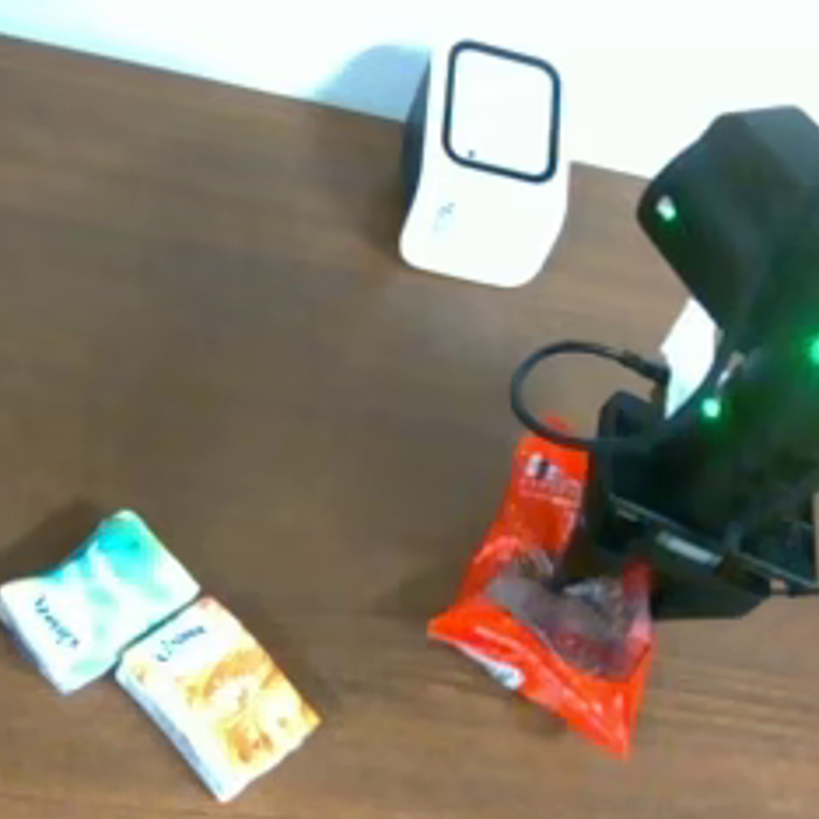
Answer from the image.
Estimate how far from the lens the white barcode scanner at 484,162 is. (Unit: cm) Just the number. 65.2
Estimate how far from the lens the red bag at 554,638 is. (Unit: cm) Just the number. 52.2
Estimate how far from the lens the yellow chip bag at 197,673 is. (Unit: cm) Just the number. 48.4
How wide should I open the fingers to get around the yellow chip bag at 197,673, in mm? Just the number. 54
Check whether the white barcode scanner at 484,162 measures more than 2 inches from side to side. yes
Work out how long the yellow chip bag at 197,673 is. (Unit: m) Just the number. 0.076
